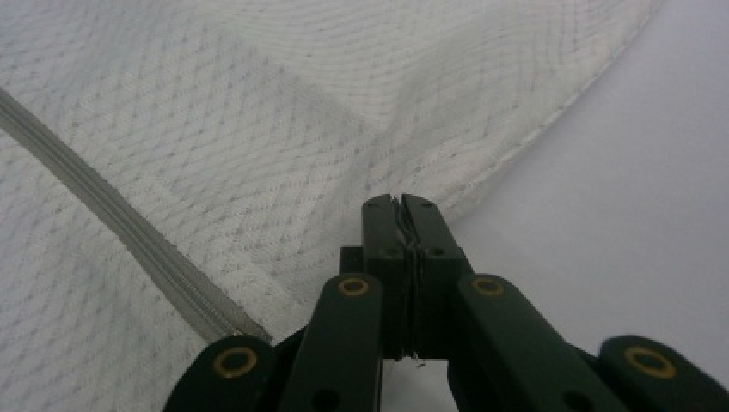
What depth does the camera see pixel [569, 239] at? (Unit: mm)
146 millimetres.
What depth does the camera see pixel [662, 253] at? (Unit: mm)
147 millimetres.
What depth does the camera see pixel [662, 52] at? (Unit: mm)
188 millimetres.
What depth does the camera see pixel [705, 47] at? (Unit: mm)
191 millimetres.
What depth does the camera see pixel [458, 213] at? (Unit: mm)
143 millimetres.
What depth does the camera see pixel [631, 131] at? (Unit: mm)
169 millimetres.
